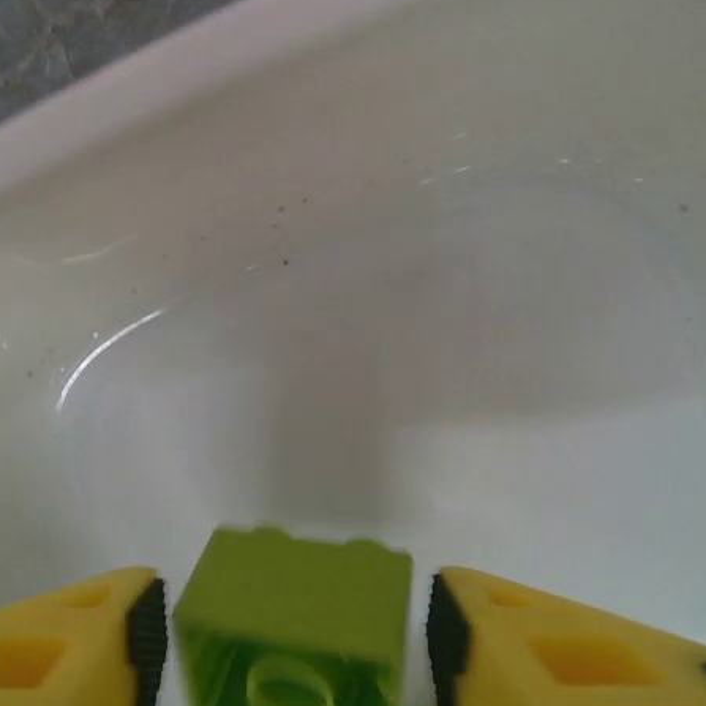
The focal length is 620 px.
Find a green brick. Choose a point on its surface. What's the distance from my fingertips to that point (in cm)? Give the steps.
Where the fingertips would meet: at (297, 595), depth ~ 9.3 cm
Green brick: at (289, 643), depth ~ 8.9 cm
Forward = object depth - fingertip depth = 8.9 - 9.3 = -0.4 cm
Right of the fingertips ~ -0.1 cm
Down from the fingertips ~ 0.5 cm
Straight-line distance = sqrt(forward**2 + right**2 + down**2) = sqrt((-0.4)**2 + (-0.1)**2 + 0.5**2) = 0.6 cm
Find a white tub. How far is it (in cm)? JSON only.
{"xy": [447, 210], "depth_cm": 10.4}
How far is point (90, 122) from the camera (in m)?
0.114
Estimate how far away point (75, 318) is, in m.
0.122
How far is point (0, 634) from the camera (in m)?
0.070
